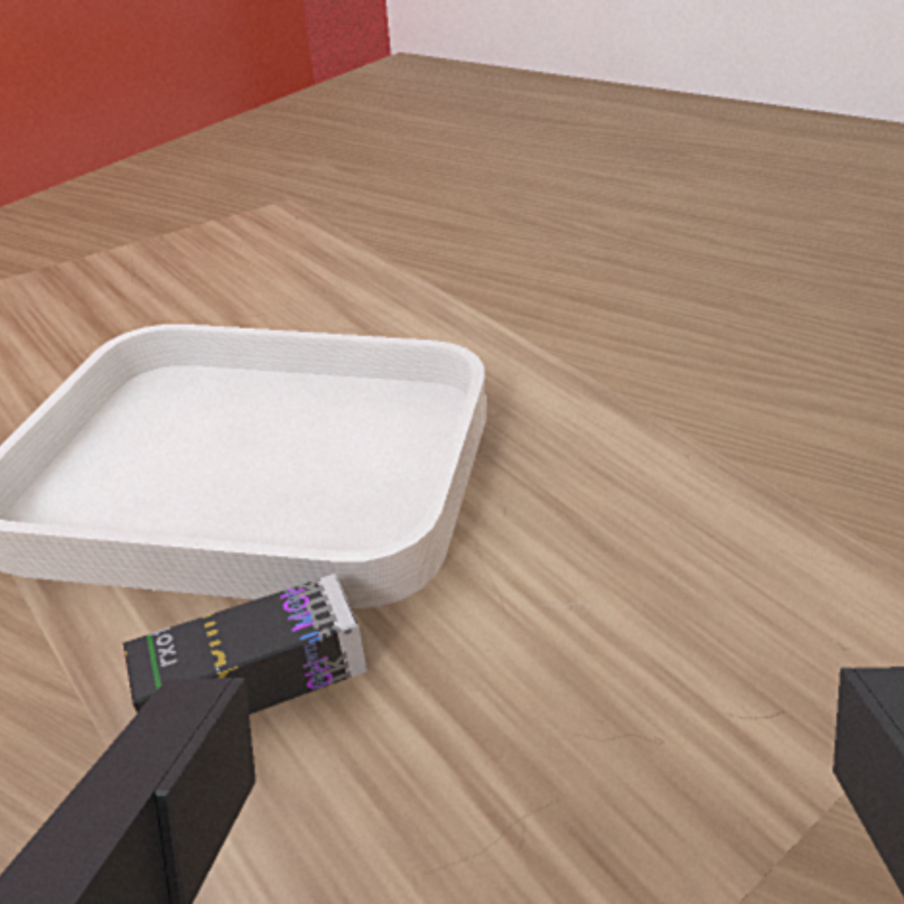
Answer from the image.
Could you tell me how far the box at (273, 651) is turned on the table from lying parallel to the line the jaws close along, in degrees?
approx. 26 degrees
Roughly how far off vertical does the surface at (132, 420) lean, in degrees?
approx. 90 degrees
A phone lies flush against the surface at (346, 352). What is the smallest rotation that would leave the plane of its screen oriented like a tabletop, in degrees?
approx. 90 degrees
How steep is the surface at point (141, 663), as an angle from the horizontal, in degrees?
approx. 0 degrees
